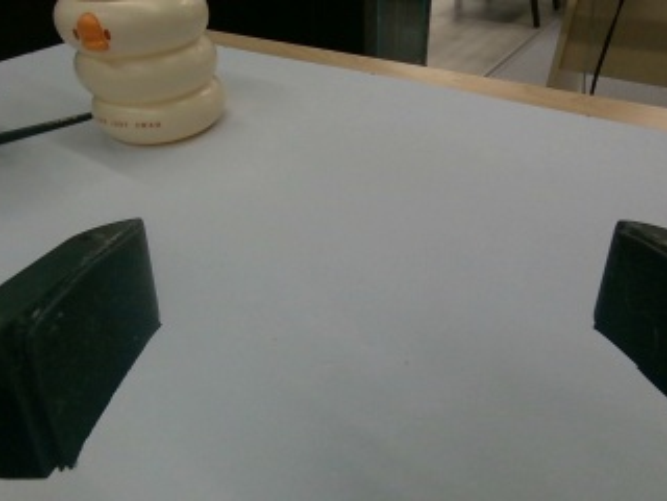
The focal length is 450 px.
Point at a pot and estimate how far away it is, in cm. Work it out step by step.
Position in the image: (140, 67)
Edges: (76, 73), (215, 73)
Apparent size = 215 − 76 = 139 px
Physical size ≈ 9.6 cm
Distance = focal length × physical size / apparent size = 450 × 9.6 / 139 = 31.1 cm
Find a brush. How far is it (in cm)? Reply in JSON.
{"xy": [5, 134], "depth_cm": 36.5}
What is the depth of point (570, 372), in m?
0.185
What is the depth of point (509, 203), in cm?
27.7
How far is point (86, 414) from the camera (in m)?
0.069
